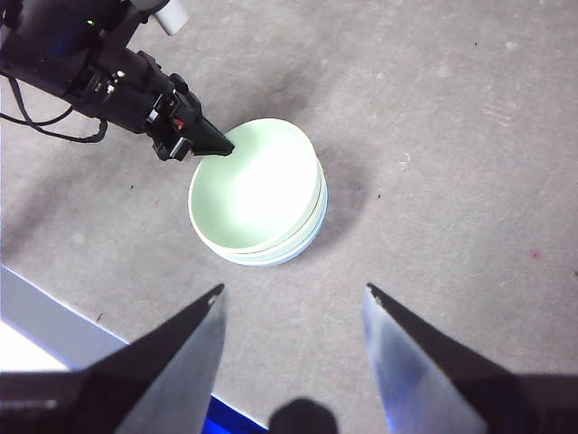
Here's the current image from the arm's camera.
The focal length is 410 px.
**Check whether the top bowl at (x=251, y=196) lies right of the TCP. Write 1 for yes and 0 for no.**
0

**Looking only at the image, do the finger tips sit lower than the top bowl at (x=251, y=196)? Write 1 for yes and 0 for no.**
1

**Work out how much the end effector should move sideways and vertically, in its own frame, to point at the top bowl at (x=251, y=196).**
left: 4.7 centimetres / down: 6.5 centimetres

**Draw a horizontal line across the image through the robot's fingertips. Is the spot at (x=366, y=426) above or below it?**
below

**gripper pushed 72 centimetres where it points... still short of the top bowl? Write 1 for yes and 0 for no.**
0

